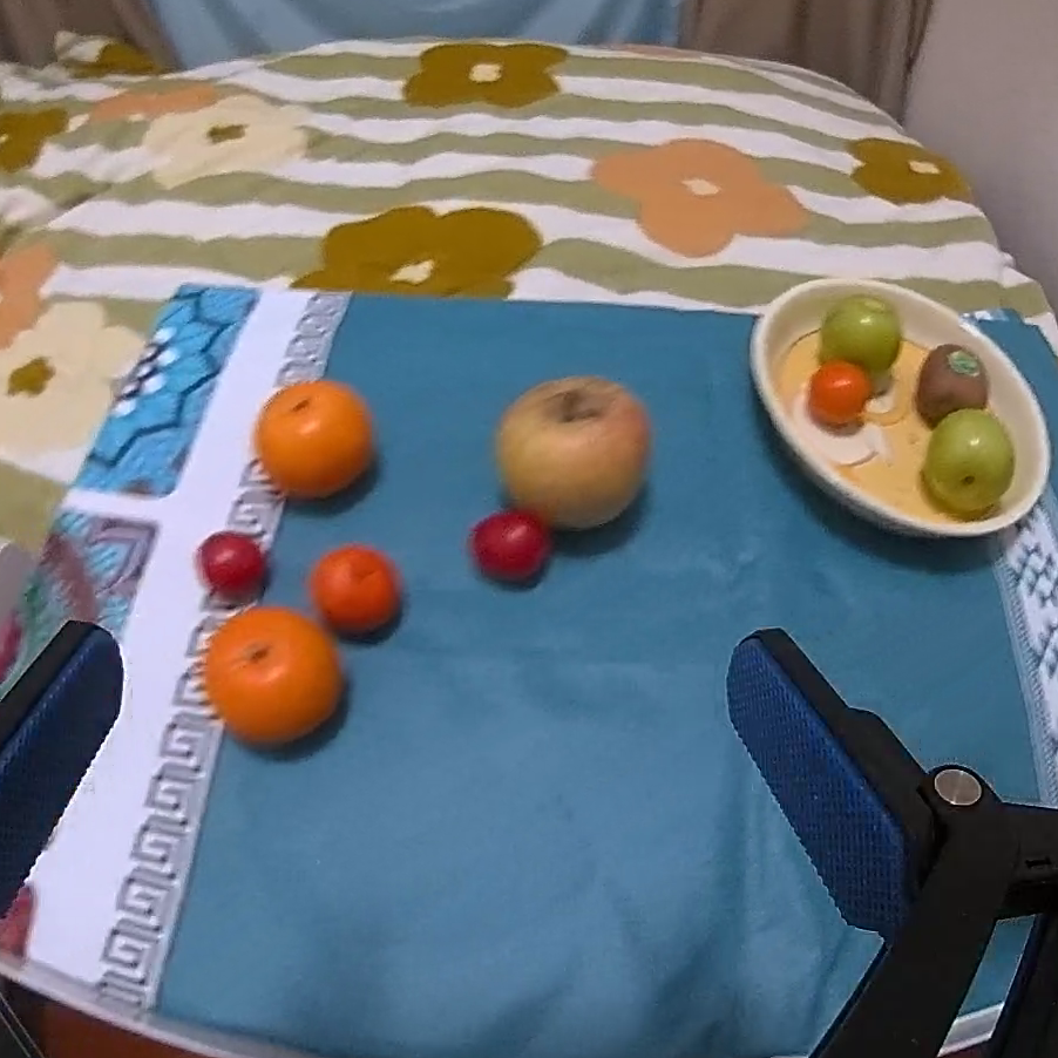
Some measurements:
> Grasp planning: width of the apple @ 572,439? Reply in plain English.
Measured across, the apple @ 572,439 comes to 6.8 cm.
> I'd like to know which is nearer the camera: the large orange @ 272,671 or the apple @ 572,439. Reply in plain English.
Comparing how far the large orange @ 272,671 and the apple @ 572,439 are from the camera, the nearer is the large orange.
